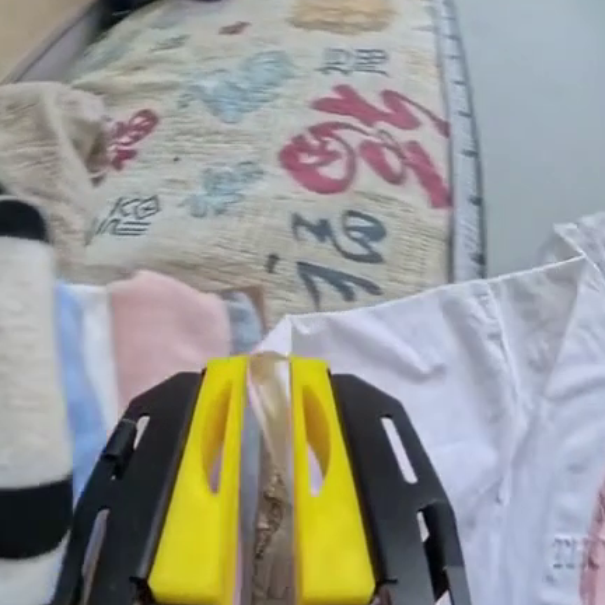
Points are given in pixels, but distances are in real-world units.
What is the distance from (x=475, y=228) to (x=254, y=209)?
0.263m

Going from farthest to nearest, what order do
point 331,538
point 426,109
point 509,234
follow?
point 426,109, point 509,234, point 331,538

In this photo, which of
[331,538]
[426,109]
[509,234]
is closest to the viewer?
[331,538]

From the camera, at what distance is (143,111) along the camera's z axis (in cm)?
62.2

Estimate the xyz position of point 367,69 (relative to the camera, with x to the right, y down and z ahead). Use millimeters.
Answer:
(110, -378, 582)

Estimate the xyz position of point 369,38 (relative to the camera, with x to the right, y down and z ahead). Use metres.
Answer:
(0.127, -0.478, 0.628)

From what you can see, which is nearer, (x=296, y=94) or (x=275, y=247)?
(x=275, y=247)

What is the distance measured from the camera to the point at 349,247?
1.469 feet

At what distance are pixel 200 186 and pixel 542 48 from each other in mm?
648

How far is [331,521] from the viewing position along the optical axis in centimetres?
6.9

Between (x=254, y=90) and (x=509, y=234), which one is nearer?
(x=509, y=234)

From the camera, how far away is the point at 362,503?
0.241ft

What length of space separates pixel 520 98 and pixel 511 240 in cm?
27.1

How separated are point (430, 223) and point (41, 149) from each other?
49.3 cm

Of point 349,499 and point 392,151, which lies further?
point 392,151

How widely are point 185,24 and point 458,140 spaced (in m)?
0.709

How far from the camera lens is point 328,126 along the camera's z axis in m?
0.531

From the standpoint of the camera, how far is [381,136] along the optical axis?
1.675 feet

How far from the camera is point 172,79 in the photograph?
0.653 meters

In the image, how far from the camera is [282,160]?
515 mm

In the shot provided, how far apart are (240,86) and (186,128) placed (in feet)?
0.393

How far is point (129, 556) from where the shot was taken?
0.057 metres

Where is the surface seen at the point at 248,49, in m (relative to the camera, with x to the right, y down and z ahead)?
(-0.091, -0.479, 0.662)
